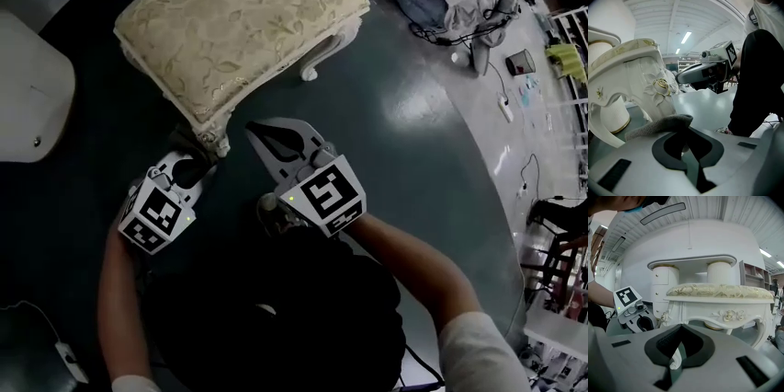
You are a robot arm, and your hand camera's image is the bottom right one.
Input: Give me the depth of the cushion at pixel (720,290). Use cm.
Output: 11.5 cm
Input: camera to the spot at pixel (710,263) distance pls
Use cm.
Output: 57.8 cm
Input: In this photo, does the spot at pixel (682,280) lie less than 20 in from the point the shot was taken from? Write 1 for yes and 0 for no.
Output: 0
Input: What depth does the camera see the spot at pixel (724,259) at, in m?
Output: 0.460 m
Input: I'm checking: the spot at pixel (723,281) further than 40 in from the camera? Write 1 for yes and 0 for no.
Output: 0
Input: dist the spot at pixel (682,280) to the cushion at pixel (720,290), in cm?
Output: 103.8 cm
